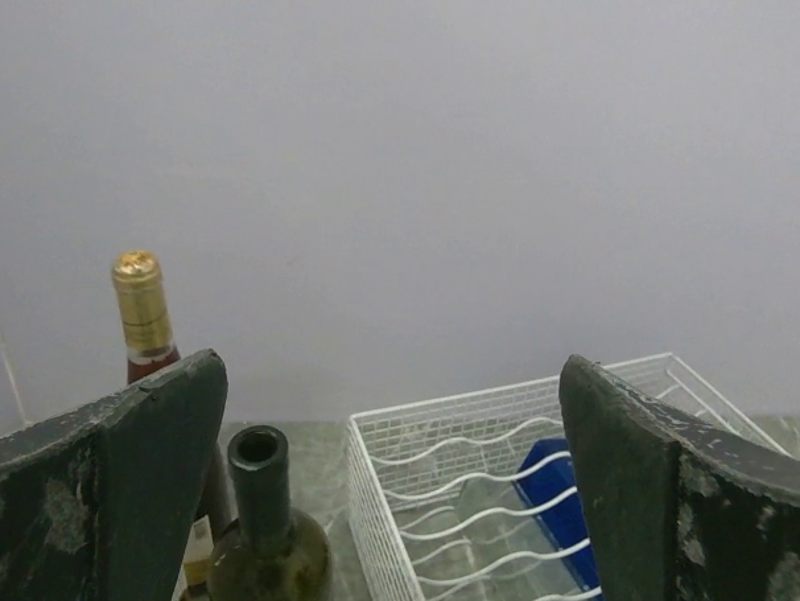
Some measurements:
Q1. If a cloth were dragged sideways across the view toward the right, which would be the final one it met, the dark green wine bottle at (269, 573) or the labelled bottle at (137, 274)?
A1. the dark green wine bottle

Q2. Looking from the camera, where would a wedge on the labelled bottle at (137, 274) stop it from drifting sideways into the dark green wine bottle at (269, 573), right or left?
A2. right

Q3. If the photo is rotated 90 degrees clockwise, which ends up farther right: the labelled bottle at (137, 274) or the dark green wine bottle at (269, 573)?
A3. the labelled bottle

